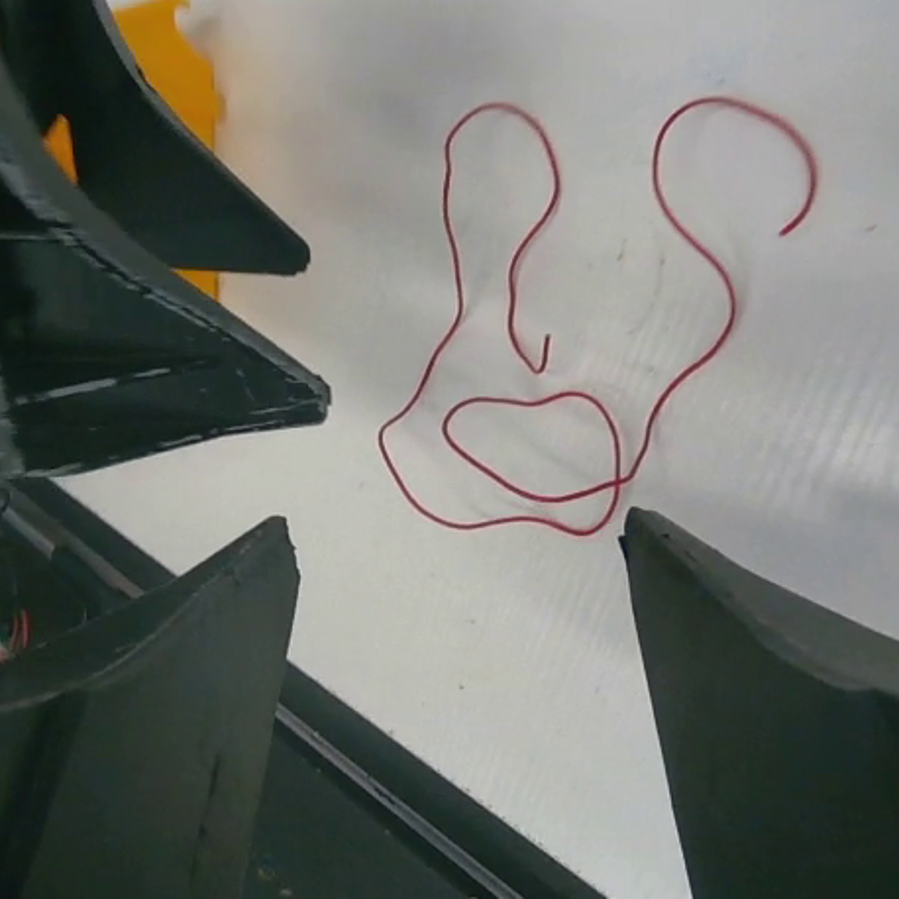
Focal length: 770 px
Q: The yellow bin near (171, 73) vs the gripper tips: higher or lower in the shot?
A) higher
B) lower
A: A
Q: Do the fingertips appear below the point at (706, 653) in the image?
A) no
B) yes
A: A
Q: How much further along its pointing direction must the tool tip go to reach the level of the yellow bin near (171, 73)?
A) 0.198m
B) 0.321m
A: B
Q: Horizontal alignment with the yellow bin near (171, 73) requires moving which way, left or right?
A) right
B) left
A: B
